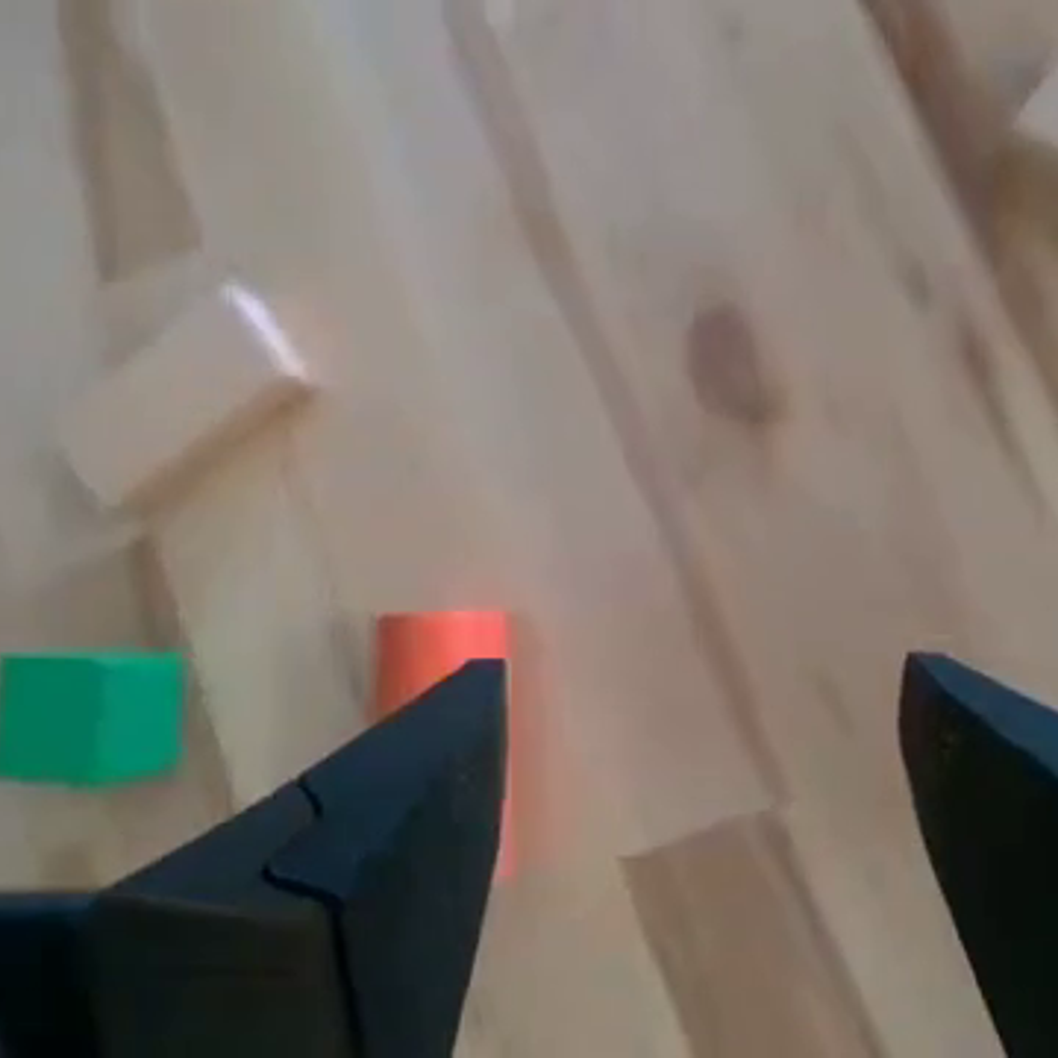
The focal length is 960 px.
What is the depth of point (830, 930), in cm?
21.8
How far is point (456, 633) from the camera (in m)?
0.222
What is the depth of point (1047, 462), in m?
0.219
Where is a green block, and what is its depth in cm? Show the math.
Location: (86, 703)
Edges: (88, 653), (88, 786)
Size in the image = 786 - 653 = 133 px
Real size ≈ 3.1 cm
Distance from the camera = focal length · real size / size in the image = 960 · 3.1 / 133 = 22.4 cm
